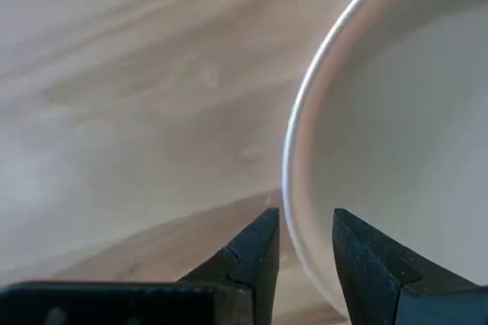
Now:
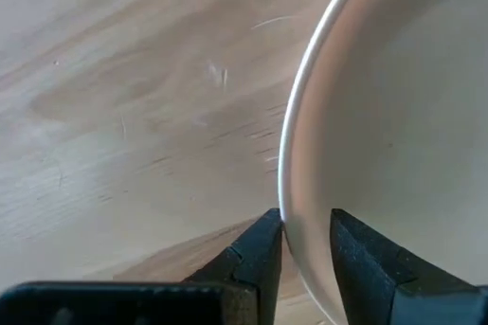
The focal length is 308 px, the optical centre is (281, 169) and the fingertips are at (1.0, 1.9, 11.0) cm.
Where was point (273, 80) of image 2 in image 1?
[264, 83]
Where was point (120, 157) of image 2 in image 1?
[116, 144]
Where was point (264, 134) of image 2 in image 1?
[255, 128]
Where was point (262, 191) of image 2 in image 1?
[252, 177]
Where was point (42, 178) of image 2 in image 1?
[38, 159]
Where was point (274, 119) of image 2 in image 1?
[266, 116]
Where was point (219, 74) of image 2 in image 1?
[214, 76]
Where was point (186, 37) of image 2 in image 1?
[187, 45]
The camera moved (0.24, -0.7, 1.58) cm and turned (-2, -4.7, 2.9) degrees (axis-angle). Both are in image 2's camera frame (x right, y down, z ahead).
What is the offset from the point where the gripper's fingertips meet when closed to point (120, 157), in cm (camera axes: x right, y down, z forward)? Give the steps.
Match in image 1: (116, 144)
Lens distortion: small
With the camera's turn undone = (116, 144) rotated by (2, 4.7, -2.9) degrees = (146, 142)
Disparity in x = 146 − 120 = 26 px
Pixels from centre = 146 − 281 = -135 px
Depth = (focal length × move right − pixels from centre × move ahead) ÷ disparity = (308 × 0.24 − (-135) × 1.58) ÷ 26 = (73.92 − (-213.3)) ÷ 26 = 287.22 ÷ 26 = 11.0 cm
Right of the camera = (x − centre x) × depth ÷ focal length = (120 − 281) × 11.0 ÷ 308 = -5.8 cm
Down from the camera = (y − centre y) × depth ÷ focal length = (157 − 169) × 11.0 ÷ 308 = -0.4 cm
From the fingertips = (right, down, depth) − fingertips = (-5.8, -0.4, 11.0) − (1.0, 1.9, 11.0) = (-6.8, -2.3, 0.0) cm
Is that point where the fingertips would close? no
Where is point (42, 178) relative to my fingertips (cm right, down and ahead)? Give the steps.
Match in image 1: (38, 159)
Lens distortion: small
With the camera's turn undone = (38, 159) rotated by (2, 4.7, -2.9) degrees = (76, 160)
Disparity in x = 76 − 42 = 34 px
Pixels from centre = 76 − 281 = -205 px
Depth = (focal length × move right − pixels from centre × move ahead) ÷ disparity = (308 × 0.24 − (-205) × 1.58) ÷ 34 = (73.92 − (-323.9)) ÷ 34 = 397.82 ÷ 34 = 11.7 cm
Right of the camera = (x − centre x) × depth ÷ focal length = (42 − 281) × 11.7 ÷ 308 = -9.1 cm
Down from the camera = (y − centre y) × depth ÷ focal length = (178 − 169) × 11.7 ÷ 308 = 0.3 cm
From the fingertips = (right, down, depth) − fingertips = (-9.1, 0.3, 11.7) − (1.0, 1.9, 11.0) = (-10.1, -1.6, 0.7) cm
Is that point where the fingertips would close? no
